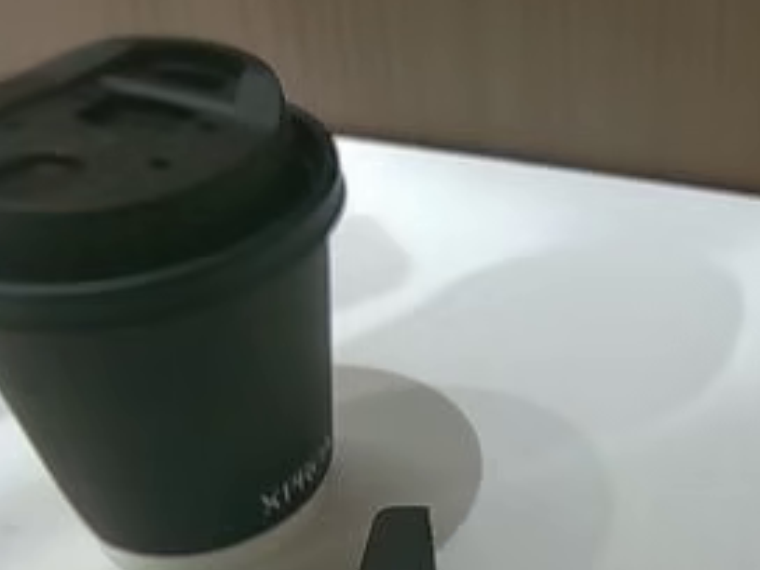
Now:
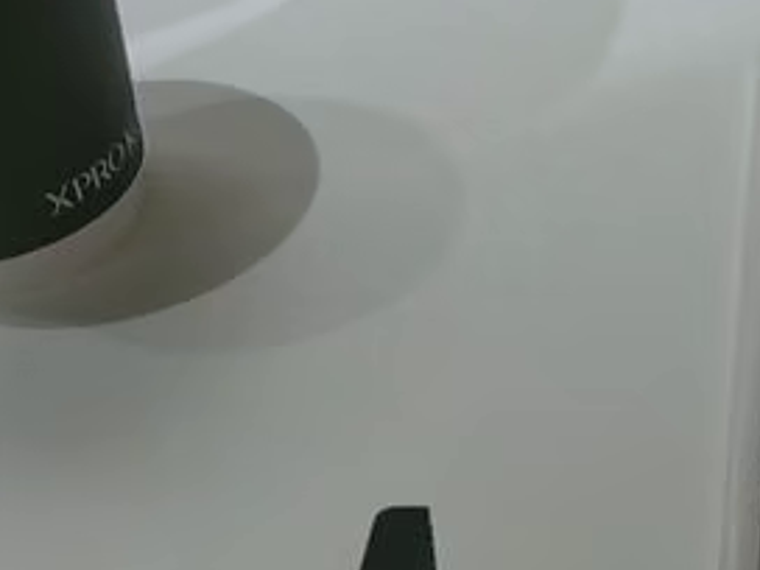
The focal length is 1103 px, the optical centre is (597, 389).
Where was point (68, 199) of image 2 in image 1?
[278, 500]
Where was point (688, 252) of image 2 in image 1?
out of view
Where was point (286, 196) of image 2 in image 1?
[453, 488]
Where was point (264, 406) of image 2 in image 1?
out of view
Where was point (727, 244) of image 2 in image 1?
out of view
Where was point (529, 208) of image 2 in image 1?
[672, 508]
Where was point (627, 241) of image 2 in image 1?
out of view
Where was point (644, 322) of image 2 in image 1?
out of view
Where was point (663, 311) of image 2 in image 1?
out of view
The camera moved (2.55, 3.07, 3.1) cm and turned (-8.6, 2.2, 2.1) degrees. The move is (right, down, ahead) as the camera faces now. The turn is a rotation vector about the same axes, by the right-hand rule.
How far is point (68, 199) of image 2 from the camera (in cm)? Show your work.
Match in image 1: (278, 500)
Lens distortion: small
Without the rotation = (278, 500) rotated by (8.6, -2.2, -2.1) degrees = (234, 347)
Disparity in x = 234 - 68 = 166 px
Pixels from centre = 234 - 597 = -363 px
Depth = (focal length · move right - pixels from centre · move ahead) / disparity = (1103 · 2.55 - (-363) · 3.1) / 166 = (2812.65 - (-1125.3)) / 166 = 3937.95 / 166 = 23.7 cm
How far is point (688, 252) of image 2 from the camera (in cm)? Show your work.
Match in image 1: out of view, so can't triangulate
Estimated depth ≈ 25.6 cm
